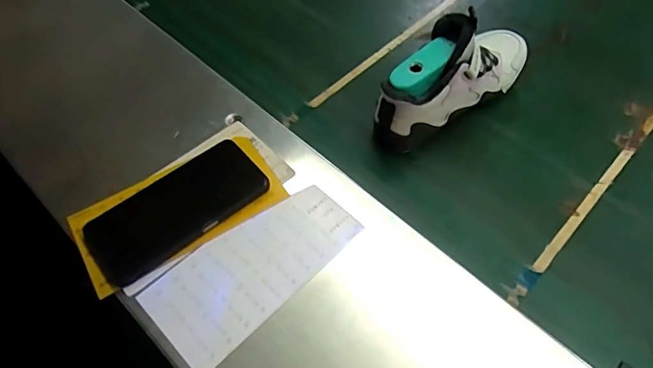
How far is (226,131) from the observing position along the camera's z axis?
1.663ft

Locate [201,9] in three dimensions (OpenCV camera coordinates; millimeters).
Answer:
(-184, -256, 683)

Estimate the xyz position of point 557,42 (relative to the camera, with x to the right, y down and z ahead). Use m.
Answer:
(0.307, -0.188, 0.617)

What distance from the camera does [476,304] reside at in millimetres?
402

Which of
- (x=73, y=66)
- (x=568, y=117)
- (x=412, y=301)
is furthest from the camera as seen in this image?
(x=73, y=66)

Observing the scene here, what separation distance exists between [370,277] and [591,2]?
1.761 ft

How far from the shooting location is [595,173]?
0.507m

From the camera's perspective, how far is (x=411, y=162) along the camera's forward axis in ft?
1.713

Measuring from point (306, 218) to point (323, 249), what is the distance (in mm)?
34

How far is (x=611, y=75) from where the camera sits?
58.1 centimetres

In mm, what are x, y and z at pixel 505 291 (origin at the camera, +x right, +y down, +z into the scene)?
(168, 101, 437)

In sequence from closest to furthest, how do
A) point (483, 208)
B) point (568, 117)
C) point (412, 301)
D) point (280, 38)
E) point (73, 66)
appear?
point (412, 301), point (483, 208), point (568, 117), point (280, 38), point (73, 66)

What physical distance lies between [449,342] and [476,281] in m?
0.060

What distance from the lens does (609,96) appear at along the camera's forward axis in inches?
22.23

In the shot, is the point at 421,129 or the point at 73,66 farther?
the point at 73,66

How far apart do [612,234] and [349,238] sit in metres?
0.268

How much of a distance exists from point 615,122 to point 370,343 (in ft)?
1.303

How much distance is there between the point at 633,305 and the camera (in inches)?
16.87

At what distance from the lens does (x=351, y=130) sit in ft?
1.821

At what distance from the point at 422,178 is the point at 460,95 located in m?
0.096

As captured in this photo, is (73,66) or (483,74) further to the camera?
(73,66)

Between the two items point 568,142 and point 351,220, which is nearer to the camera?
point 351,220

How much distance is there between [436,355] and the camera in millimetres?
380
